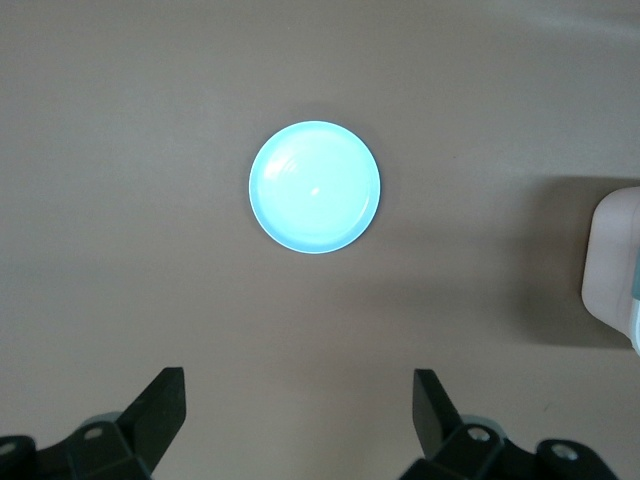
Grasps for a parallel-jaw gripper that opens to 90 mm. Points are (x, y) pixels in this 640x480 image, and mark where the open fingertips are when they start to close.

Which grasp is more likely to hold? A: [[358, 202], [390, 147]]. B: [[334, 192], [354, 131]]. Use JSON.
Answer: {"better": "B", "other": "finger_hits_object"}

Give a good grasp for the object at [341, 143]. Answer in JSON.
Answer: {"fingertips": [[315, 175], [320, 115]]}

